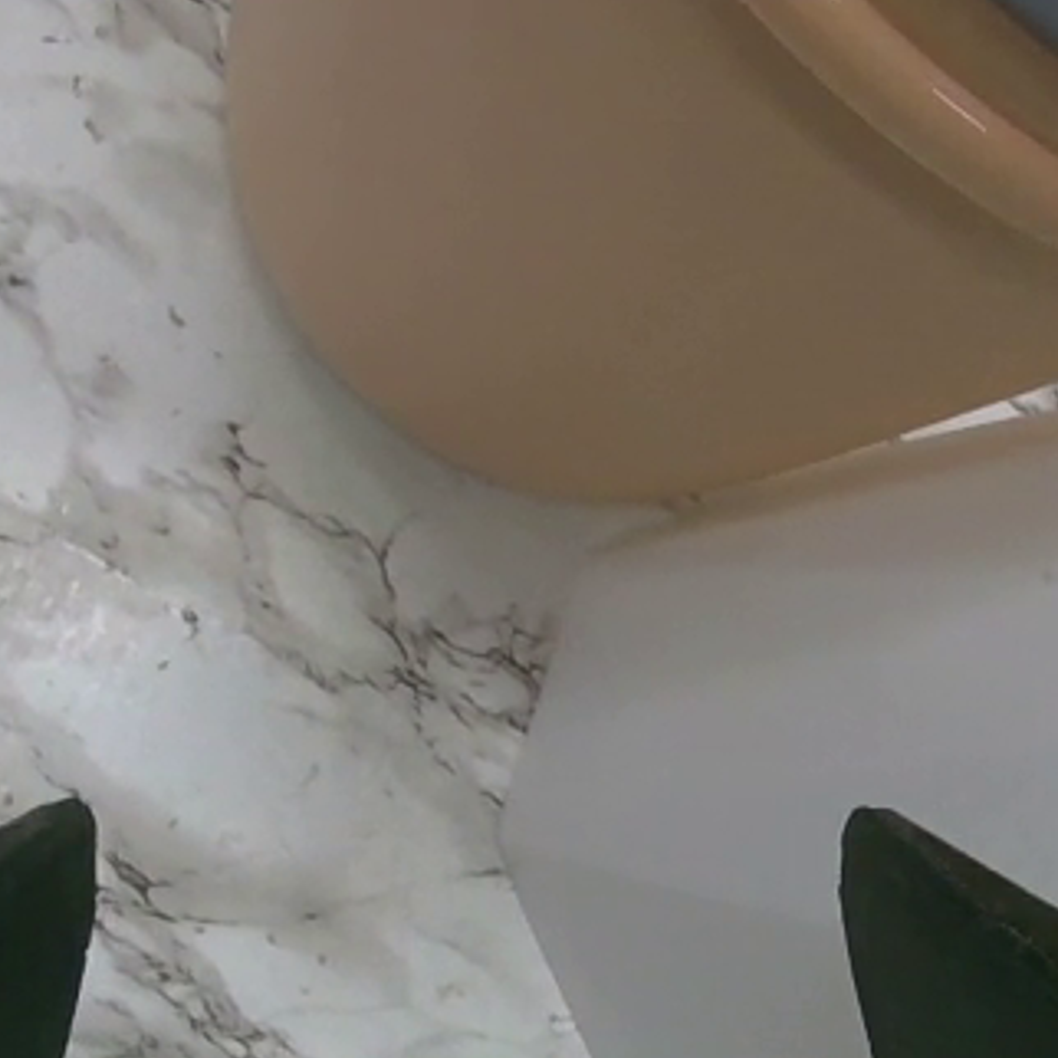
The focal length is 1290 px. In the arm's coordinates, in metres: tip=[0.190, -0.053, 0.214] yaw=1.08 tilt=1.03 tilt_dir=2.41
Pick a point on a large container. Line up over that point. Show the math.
Large container: pixel (662, 182)
Spot straight below the gripper: (211, 826)
Gap right in the picture: about 0.039 m
Gap up in the picture: about 0.098 m
Picture right, in the arm's axes = (cos(yaw), sin(yaw)) = (cos(1.08), sin(1.08)) = (0.471, 0.882)
Picture up, in the arm's axes = (-sin(yaw), cos(yaw)) = (-0.882, 0.471)
Move = gap right * picture right + gap up * picture up = 0.039 * (0.471, 0.882) + 0.098 * (-0.882, 0.471) = (-0.068, 0.081) m
Target = tip + move = (0.190, -0.053) + (-0.068, 0.081) = (0.122, 0.028) m
Distance to move = sqrt((-0.068)^2 + 0.081^2) = 0.106 m
Lined up before the move (within 0.02 m)? 0.106 >= 0.02, so no
